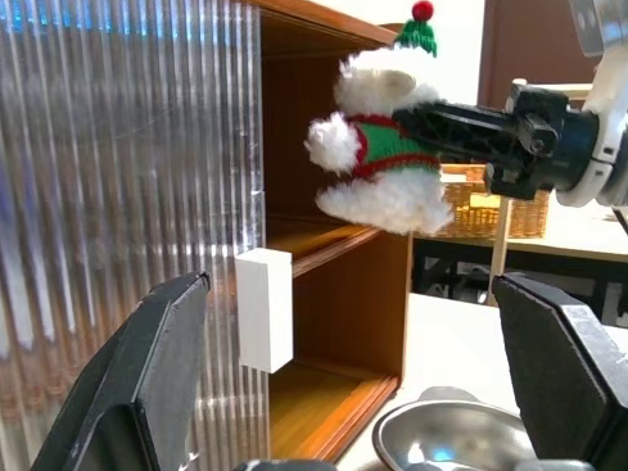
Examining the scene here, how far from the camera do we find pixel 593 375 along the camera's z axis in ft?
0.233

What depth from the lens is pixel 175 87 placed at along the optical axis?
21.6 cm

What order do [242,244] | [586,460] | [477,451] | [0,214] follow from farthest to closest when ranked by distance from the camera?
1. [477,451]
2. [242,244]
3. [0,214]
4. [586,460]

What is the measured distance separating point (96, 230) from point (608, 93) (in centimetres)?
28.7

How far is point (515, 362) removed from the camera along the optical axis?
99mm

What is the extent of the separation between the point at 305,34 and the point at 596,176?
197 mm

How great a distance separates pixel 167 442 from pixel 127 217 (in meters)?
0.139

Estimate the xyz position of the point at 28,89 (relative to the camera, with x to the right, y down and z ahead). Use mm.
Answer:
(-90, -46, 163)

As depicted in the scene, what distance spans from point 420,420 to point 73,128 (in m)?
0.334

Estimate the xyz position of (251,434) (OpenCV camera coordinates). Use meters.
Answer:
(-0.036, 0.114, 0.283)

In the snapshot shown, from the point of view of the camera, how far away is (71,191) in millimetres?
178

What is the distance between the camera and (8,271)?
0.531ft

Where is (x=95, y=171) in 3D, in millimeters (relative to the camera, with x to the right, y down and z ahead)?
(-79, -23, 187)

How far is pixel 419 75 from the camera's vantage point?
11.93 inches

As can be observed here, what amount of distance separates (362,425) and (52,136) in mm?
356

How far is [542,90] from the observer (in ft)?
0.972

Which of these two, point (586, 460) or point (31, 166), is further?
point (31, 166)

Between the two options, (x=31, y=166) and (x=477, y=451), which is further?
(x=477, y=451)

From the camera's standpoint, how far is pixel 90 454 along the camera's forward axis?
2.49 inches

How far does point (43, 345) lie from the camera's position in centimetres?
17.4

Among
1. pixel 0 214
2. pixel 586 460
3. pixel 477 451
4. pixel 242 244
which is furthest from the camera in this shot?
pixel 477 451

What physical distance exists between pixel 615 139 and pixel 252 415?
0.266m
